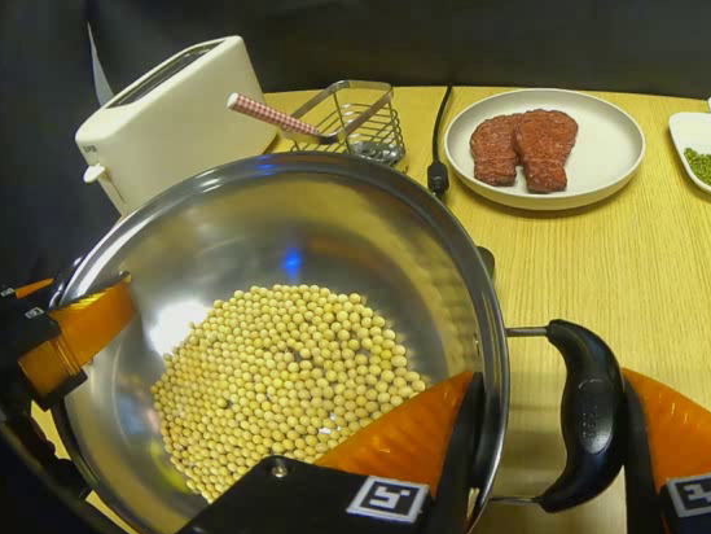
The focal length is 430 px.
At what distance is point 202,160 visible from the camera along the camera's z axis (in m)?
0.446

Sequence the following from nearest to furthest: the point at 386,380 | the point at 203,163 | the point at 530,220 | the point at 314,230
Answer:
the point at 386,380
the point at 314,230
the point at 530,220
the point at 203,163

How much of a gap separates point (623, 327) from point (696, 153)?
24.7 centimetres

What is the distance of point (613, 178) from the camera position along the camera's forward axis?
0.324m

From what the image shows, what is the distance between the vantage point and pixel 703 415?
77 millimetres

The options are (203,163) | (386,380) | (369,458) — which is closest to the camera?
(369,458)

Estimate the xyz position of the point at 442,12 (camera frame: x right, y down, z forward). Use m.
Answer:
(0.082, -0.377, 0.449)

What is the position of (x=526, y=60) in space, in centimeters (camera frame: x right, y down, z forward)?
(20.8, -31.5, 45.6)

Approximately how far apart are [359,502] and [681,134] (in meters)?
0.478

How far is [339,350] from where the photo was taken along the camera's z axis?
0.224 m

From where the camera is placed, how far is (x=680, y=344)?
218 mm

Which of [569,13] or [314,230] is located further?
[569,13]

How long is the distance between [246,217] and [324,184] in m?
0.066

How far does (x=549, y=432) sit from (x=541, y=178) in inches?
9.70

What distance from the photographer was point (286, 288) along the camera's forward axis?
10.37 inches

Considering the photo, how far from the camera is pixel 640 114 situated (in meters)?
0.385

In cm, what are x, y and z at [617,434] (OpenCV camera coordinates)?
(6.5, 5.7, 9.1)

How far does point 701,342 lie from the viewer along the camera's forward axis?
21.1 cm

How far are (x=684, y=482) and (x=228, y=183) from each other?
271 mm

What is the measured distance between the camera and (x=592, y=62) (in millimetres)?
413

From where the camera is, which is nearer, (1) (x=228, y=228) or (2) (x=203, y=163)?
(1) (x=228, y=228)

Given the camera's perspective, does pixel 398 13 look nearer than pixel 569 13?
No

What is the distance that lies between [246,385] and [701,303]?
1.036 feet
